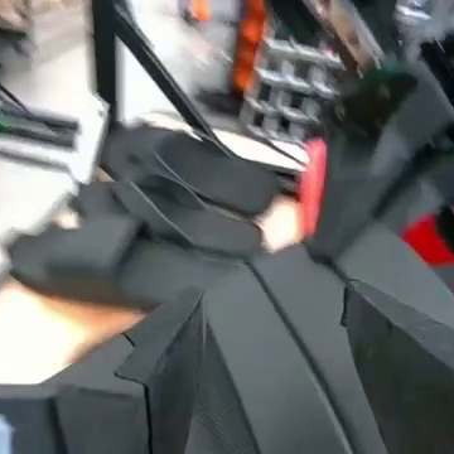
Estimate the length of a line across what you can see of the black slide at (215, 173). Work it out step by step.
Real span: about 27.3 cm
Edge pixels: (106, 143), (277, 191)
Span in the image = sqrt((277 - 106)^2 + (191 - 143)^2) = 178 px
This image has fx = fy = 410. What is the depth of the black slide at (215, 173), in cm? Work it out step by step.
Distance = focal length * real span / span in the image = 410 * 27.3 / 178 = 62.9 cm
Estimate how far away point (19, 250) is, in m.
0.48
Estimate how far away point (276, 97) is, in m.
2.21
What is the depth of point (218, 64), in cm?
269.6
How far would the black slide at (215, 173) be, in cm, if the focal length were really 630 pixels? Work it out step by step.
Distance = focal length * real span / span in the image = 630 * 27.3 / 178 = 96.6 cm
